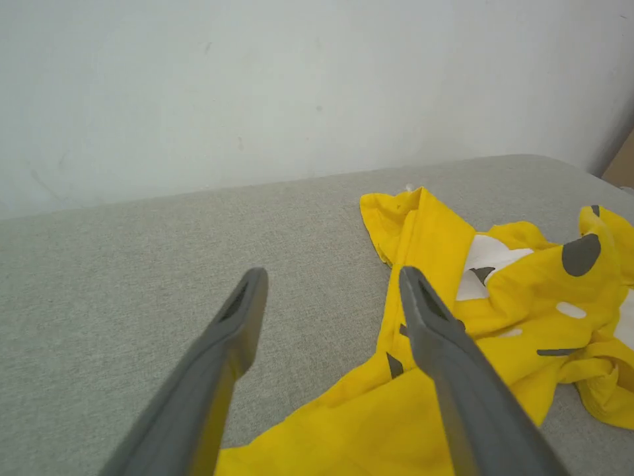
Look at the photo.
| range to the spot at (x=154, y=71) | 417 millimeters |
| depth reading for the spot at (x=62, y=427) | 173 millimeters |
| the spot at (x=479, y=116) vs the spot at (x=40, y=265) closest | the spot at (x=40, y=265) |
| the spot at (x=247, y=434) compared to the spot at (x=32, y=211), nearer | the spot at (x=247, y=434) |
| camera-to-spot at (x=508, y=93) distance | 632 millimeters |
